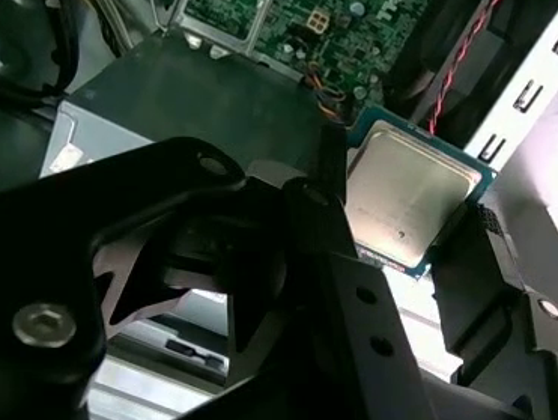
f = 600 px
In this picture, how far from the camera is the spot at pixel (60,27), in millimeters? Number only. 370
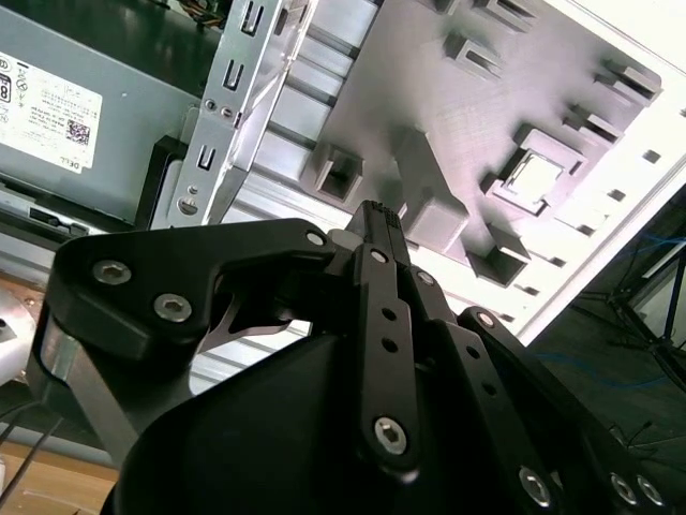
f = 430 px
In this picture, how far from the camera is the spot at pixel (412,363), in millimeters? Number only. 83
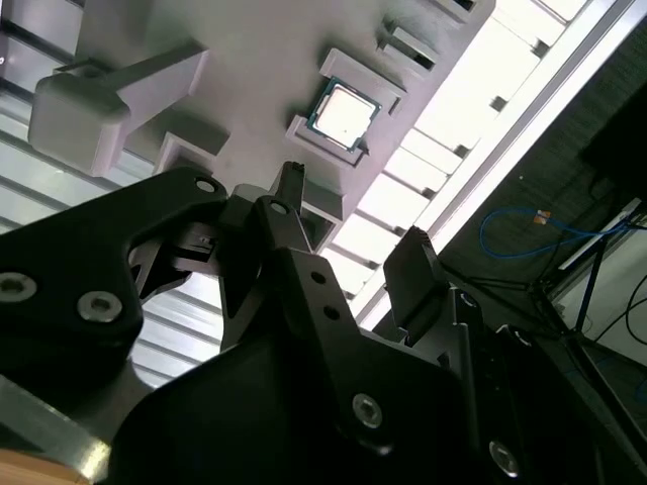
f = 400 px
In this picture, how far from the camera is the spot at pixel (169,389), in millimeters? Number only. 62
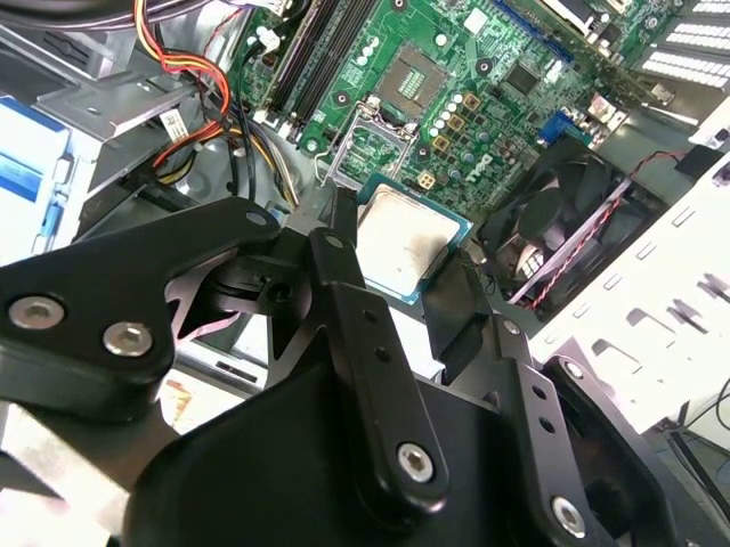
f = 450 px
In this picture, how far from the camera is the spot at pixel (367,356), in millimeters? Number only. 79
